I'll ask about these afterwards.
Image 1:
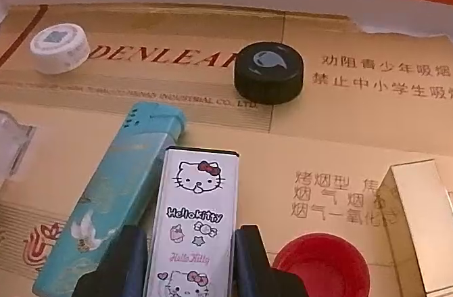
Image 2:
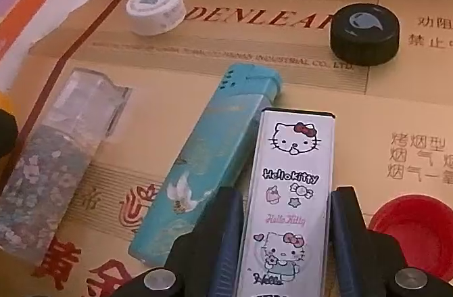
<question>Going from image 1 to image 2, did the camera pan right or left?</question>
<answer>left</answer>
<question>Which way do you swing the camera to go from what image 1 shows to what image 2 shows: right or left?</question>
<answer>left</answer>
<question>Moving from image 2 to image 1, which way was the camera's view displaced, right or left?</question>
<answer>right</answer>
